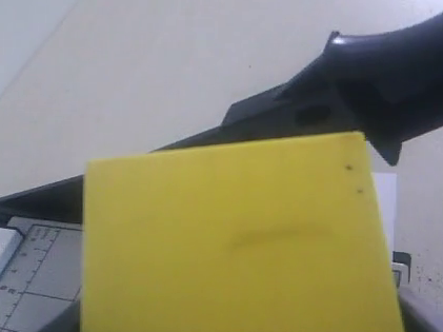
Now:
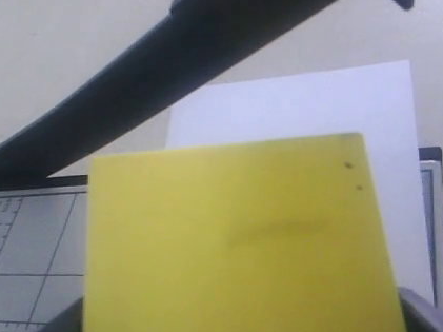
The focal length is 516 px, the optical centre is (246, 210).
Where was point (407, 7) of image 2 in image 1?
[392, 164]
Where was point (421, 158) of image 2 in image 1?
[394, 259]
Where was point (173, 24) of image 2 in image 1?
[220, 133]
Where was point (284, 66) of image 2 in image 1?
hidden
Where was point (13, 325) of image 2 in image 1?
out of view
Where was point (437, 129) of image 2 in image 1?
[414, 230]
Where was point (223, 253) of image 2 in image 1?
moved
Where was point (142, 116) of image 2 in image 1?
hidden
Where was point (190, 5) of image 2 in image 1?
[236, 124]
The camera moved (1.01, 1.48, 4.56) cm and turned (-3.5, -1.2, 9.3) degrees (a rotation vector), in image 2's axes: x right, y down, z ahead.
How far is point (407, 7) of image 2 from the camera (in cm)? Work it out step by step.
Same point in image 1: (392, 164)
Lens distortion: small
Corrected for the turn = (392, 164) rotated by (3.5, 1.2, -9.3) degrees = (393, 107)
Parallax in y = 107 − 7 = 100 px
Pixels from centre = 107 − 210 = -103 px
Depth = (focal length × move down − pixels from centre × move ahead) ÷ parallax = (516 × 1.48 − (-103) × 4.56) ÷ 100 = (763.68 − (-469.68)) ÷ 100 = 1233.36 ÷ 100 = 12.3 cm
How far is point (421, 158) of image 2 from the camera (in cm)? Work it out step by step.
Same point in image 1: (394, 259)
Lens distortion: small
Corrected for the turn = (394, 259) rotated by (3.5, 1.2, -9.3) degrees = (409, 202)
Parallax in y = 202 − 158 = 44 px
Pixels from centre = 202 − 210 = -8 px
Depth = (focal length × move down − pixels from centre × move ahead) ÷ parallax = (516 × 1.48 − (-8) × 4.56) ÷ 44 = (763.68 − (-36.48)) ÷ 44 = 800.16 ÷ 44 = 18.2 cm
